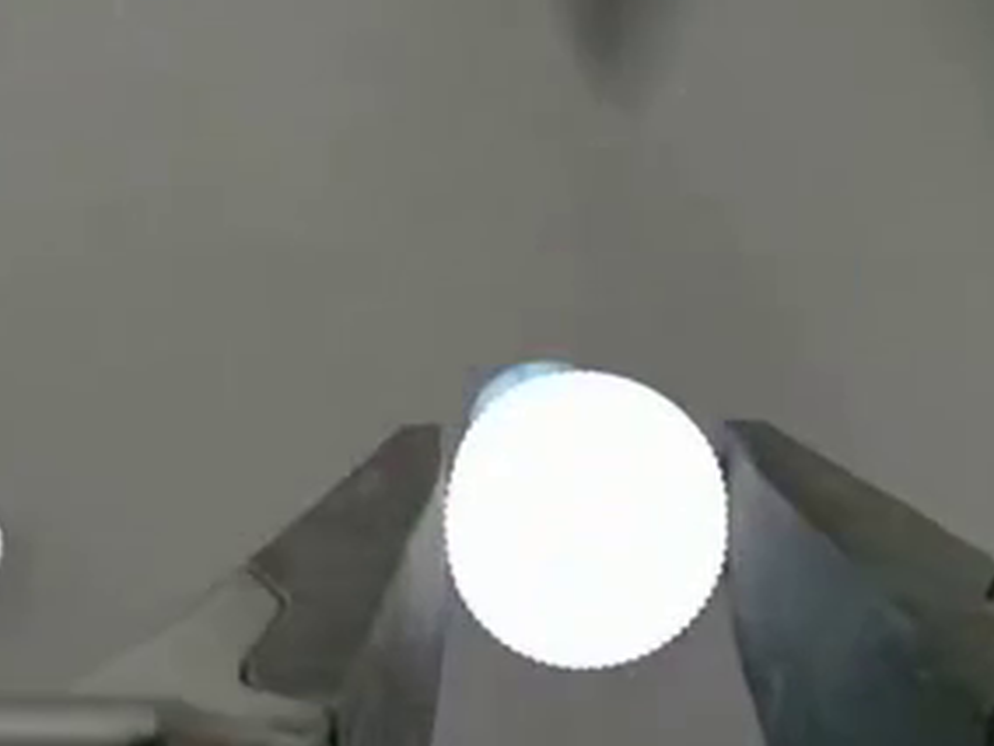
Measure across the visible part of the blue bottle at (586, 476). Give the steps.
Actual size ≈ 2.9 cm
Edge pixels: (586, 373), (586, 667)
Apparent size = 667 - 373 = 294 px
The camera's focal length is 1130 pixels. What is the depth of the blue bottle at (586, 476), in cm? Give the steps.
Depth = focal length · actual size / apparent size = 1130 · 2.9 / 294 = 11.1 cm
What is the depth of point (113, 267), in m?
0.363
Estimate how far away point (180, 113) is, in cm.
38.3
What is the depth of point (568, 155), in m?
0.346
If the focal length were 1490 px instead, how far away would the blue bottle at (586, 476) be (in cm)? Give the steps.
Depth = focal length · actual size / apparent size = 1490 · 2.9 / 294 = 14.7 cm
